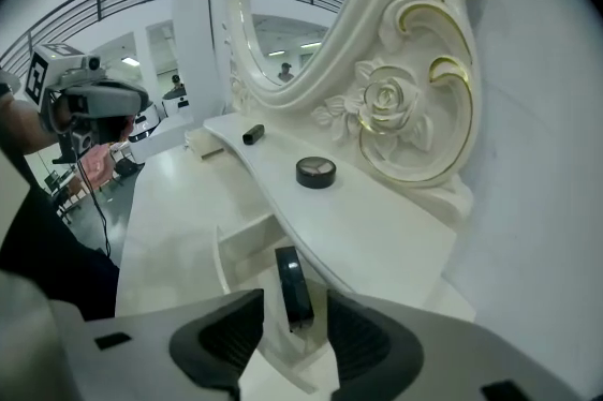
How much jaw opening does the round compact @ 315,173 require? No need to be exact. 5 centimetres.
